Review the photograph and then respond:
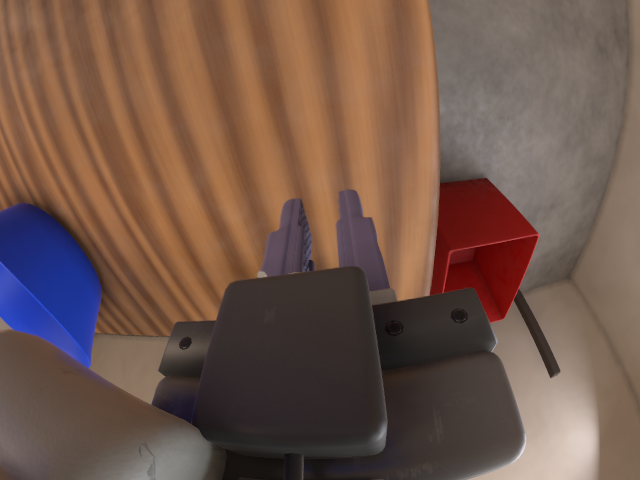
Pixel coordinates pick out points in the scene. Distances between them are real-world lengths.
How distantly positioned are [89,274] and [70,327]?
0.11 m

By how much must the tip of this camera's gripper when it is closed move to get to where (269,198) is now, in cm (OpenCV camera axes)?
(-5.7, -3.0, 13.5)

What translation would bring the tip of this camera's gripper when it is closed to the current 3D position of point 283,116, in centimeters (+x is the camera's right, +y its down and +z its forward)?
(-3.6, -10.0, 8.0)

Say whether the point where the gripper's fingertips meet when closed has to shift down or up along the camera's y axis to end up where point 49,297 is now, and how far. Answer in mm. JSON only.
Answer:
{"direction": "down", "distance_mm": 89}

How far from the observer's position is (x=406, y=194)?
289 mm

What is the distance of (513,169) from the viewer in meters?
1.11

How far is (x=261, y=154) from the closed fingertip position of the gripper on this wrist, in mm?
139

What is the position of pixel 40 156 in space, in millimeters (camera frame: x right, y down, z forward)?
(-395, -118, 234)

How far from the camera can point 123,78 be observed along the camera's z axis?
0.648 ft

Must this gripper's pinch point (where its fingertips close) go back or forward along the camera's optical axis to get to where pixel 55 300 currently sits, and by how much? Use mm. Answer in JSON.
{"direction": "forward", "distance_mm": 83}

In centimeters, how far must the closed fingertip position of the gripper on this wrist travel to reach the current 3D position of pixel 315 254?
18.8

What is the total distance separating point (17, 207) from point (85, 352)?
0.848 ft

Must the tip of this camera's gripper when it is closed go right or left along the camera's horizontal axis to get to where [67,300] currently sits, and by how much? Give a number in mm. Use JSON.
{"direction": "left", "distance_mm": 355}

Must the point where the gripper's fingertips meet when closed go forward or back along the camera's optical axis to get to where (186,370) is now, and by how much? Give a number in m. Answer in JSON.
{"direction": "back", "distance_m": 0.092}

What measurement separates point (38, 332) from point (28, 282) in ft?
1.04

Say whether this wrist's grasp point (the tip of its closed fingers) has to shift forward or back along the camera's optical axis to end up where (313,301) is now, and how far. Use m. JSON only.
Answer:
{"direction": "back", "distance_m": 0.107}

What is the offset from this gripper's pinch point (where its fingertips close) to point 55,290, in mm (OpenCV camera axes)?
(-359, 82, 89)

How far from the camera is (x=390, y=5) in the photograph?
0.559 ft

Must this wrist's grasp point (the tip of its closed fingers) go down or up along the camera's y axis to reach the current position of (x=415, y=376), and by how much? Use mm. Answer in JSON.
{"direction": "down", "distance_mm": 45}

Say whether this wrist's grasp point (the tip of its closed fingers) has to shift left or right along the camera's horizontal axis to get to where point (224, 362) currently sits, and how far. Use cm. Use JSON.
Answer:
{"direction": "left", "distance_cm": 1.9}
